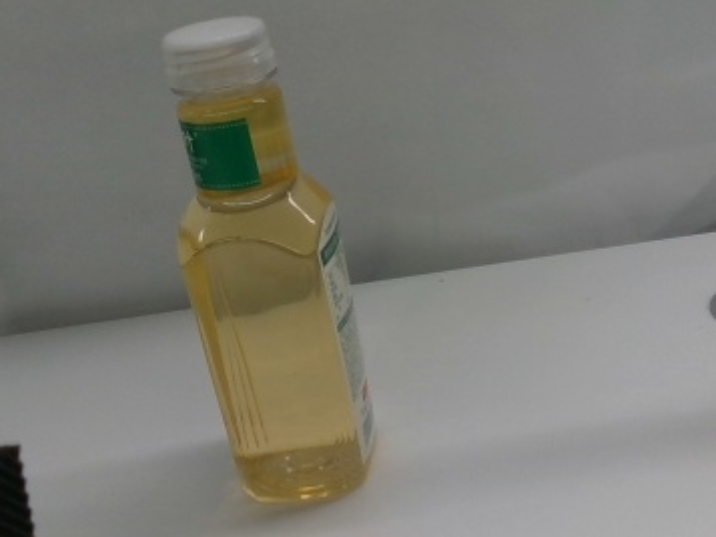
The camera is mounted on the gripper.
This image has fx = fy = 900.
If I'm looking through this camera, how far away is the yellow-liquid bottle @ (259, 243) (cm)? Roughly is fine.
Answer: approximately 33 centimeters
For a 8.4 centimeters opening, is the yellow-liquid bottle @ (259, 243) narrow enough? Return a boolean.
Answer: true
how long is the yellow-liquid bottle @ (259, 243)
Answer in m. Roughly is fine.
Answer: approximately 0.20 meters
